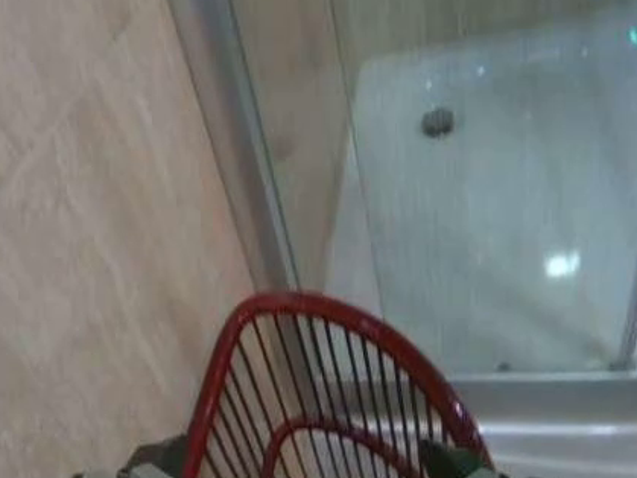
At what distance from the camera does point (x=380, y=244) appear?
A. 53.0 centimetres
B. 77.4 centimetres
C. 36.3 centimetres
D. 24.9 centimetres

A.

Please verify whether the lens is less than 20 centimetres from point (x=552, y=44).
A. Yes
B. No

B.

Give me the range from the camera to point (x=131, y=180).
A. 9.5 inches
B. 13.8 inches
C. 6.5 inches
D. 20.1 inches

B.

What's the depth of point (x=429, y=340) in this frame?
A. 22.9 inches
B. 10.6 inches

A.

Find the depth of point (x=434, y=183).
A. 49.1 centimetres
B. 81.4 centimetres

A.

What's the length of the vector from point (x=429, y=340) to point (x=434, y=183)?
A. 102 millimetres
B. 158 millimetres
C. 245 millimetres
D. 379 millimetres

B.

